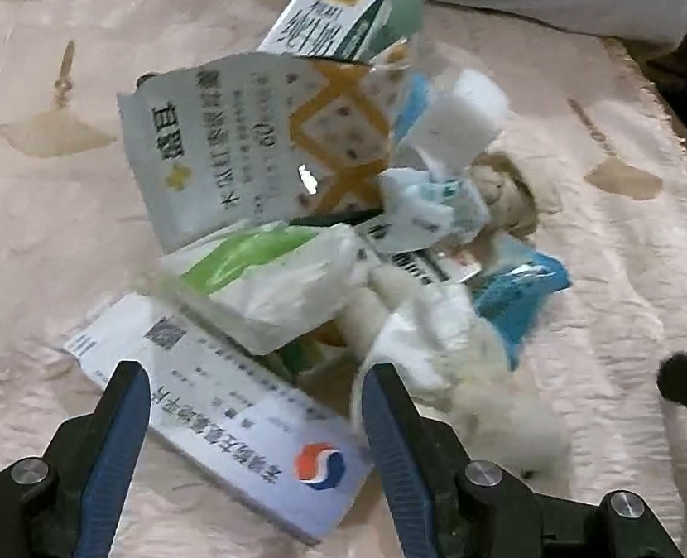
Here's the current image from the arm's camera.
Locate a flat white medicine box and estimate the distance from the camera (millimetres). (229, 426), 174 mm
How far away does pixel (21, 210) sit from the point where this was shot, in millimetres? Roughly 224 mm from the viewpoint.
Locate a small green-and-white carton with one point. (345, 16)
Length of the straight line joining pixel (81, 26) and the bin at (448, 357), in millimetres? I can't spot any bin.
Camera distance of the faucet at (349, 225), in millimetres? This photo doesn't show any faucet.
